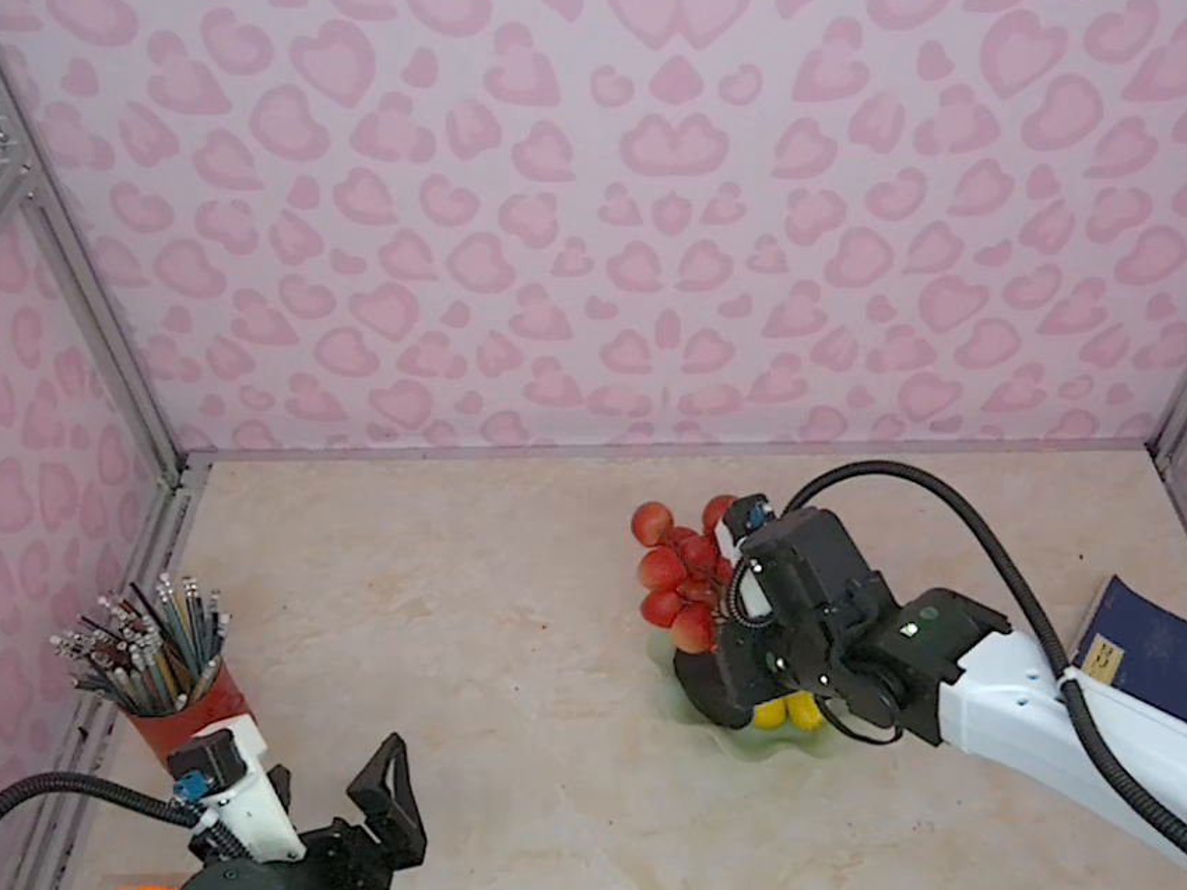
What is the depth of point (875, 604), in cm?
64.4
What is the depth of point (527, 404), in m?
1.218
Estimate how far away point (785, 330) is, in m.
1.144
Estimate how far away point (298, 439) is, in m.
1.260
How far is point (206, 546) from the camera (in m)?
1.168
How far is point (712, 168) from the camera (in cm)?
99.9
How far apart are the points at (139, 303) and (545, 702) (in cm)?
60.3
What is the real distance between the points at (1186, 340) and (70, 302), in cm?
118.8
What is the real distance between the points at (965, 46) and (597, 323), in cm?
43.9
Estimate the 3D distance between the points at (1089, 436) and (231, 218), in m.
1.003
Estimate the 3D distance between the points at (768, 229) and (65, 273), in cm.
70.2
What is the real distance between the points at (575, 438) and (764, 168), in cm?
39.7
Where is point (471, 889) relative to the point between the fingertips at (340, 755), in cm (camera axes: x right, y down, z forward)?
6.7, 15.1, 17.6
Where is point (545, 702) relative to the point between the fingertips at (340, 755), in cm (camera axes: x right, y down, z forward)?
12.3, 0.8, 29.4
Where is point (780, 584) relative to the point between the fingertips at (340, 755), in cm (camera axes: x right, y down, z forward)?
29.5, -12.1, -6.2
